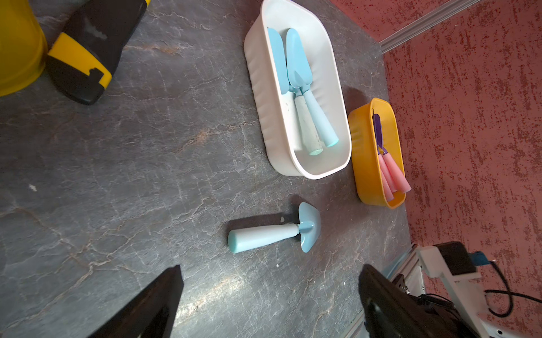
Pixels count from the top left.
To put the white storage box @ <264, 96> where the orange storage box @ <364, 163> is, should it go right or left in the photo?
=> Right
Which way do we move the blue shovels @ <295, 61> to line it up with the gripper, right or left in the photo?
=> Left
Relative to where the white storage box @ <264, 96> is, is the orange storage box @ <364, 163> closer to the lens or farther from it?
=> Farther
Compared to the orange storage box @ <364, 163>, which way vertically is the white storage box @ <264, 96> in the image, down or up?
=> Up
